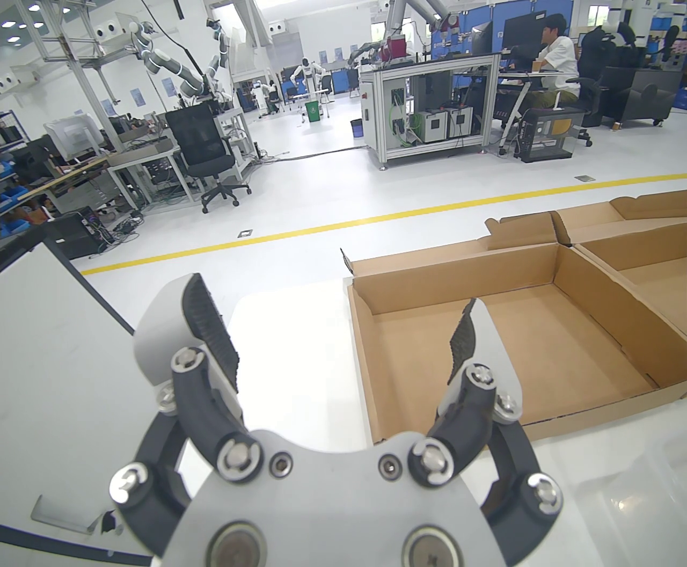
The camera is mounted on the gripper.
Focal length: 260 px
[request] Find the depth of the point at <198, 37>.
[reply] 3.50 metres
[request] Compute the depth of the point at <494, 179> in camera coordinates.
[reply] 2.35 metres
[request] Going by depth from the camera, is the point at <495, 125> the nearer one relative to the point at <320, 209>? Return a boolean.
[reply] False
